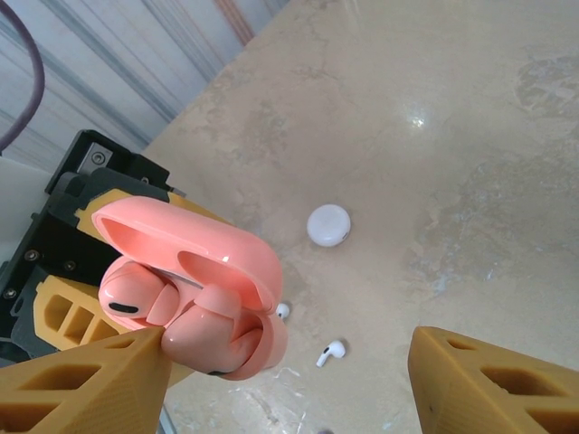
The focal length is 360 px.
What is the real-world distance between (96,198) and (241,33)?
0.690 meters

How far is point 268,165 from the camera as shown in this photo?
19.85 inches

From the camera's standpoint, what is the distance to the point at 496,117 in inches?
15.22

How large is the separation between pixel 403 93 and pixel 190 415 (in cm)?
46.0

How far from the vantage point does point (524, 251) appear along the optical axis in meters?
0.318

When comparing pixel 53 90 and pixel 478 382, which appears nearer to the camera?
pixel 478 382

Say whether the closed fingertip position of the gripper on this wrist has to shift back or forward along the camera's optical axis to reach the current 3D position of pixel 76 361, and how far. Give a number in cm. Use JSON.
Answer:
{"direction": "back", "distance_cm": 2.1}

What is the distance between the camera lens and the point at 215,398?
1.255 ft

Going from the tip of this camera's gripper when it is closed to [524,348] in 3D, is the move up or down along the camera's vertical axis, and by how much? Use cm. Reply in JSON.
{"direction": "down", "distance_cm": 7.5}

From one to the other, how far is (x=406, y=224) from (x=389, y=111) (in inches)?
6.36

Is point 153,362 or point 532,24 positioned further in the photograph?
point 532,24

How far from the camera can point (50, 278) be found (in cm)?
12.8

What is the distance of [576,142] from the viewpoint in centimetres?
33.9

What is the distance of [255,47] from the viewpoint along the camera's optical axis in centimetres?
65.4

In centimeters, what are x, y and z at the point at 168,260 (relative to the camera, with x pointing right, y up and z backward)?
(-3.3, -1.3, -9.8)

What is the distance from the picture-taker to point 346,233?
1.286 ft

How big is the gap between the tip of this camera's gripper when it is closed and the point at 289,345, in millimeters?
297

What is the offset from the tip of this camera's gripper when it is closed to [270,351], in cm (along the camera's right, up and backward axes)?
(-0.5, -0.4, -0.4)

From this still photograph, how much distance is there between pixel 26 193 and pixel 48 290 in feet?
0.170

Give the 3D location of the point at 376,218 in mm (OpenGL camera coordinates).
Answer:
(99, -4, -395)

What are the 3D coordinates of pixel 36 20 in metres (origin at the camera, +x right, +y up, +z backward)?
(-0.373, 0.289, -0.526)

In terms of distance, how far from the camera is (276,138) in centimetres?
52.1

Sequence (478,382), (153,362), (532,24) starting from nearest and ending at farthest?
(478,382), (153,362), (532,24)

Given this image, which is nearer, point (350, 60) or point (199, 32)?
point (350, 60)

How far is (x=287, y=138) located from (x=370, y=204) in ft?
0.565

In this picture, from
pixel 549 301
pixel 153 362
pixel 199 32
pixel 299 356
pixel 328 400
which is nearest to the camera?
pixel 153 362

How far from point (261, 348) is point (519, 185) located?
0.346 m
